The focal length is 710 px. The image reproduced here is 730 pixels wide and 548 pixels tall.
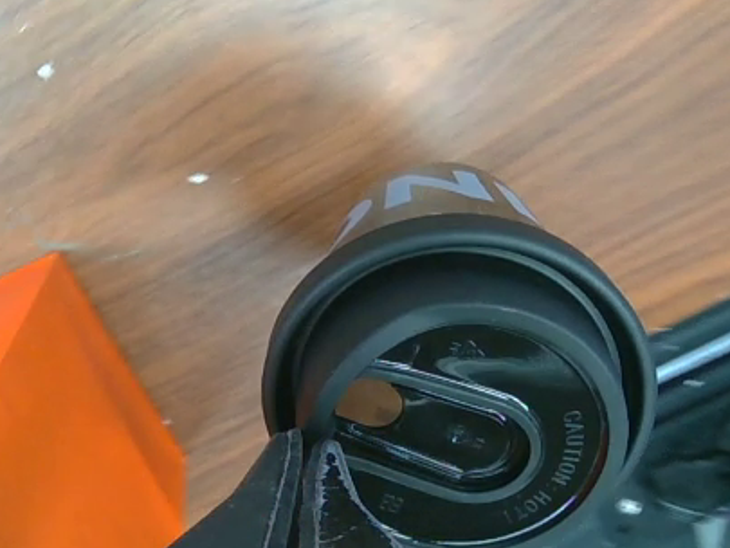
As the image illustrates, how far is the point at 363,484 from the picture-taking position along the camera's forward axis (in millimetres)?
156

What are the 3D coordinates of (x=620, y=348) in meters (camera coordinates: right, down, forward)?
(0.055, 0.016, 0.151)

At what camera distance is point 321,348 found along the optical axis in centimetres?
14.3

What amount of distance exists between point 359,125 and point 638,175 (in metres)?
0.128

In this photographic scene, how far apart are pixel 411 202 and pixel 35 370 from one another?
0.125m

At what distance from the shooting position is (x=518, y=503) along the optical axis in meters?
0.159

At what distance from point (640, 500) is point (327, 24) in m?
0.290

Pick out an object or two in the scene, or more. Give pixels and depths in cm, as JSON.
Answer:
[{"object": "takeout coffee", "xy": [478, 420], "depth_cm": 15.3}]

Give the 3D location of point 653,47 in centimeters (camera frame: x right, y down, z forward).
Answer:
(11.8, -9.2, 29.8)

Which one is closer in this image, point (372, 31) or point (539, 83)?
point (372, 31)

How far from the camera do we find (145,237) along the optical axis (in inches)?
11.07

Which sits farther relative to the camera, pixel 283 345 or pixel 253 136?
pixel 253 136

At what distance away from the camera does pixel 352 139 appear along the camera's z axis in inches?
11.22

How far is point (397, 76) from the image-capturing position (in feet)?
0.919

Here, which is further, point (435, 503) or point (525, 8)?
point (525, 8)

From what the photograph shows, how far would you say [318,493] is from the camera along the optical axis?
107 mm

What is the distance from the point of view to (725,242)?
0.338m

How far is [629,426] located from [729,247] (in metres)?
0.220
